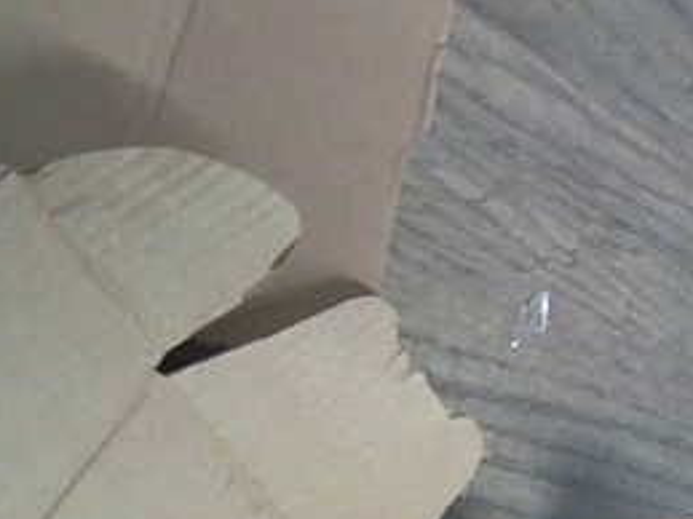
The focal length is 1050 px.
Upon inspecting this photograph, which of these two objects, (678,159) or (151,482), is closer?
(151,482)

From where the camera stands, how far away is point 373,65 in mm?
247

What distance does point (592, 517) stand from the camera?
1.099ft

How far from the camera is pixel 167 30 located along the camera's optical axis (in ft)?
0.79

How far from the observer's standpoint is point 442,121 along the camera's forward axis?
11.92 inches

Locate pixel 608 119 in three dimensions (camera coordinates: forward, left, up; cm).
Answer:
(35.6, -9.1, 4.9)

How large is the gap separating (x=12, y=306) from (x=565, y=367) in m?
0.18

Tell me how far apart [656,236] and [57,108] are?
225 millimetres

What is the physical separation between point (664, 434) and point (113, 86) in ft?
0.76

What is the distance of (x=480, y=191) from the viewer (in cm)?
31.1

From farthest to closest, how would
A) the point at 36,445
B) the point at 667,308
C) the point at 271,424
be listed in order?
the point at 667,308 > the point at 271,424 > the point at 36,445

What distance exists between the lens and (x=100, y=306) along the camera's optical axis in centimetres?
21.5

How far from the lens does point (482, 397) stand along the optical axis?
12.05 inches

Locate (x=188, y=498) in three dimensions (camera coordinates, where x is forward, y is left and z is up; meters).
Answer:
(0.234, 0.033, -0.051)

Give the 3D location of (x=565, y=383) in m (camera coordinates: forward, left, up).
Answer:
(0.331, -0.070, -0.040)

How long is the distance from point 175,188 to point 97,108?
0.107ft

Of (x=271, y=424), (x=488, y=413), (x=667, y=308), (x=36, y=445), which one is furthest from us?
(x=667, y=308)

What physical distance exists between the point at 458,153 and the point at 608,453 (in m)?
0.12

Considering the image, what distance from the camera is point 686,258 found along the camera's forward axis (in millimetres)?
382

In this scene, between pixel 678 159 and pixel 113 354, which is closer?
pixel 113 354

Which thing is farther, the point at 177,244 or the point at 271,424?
the point at 271,424

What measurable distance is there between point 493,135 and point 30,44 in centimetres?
14.4

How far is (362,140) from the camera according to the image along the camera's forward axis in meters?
0.24
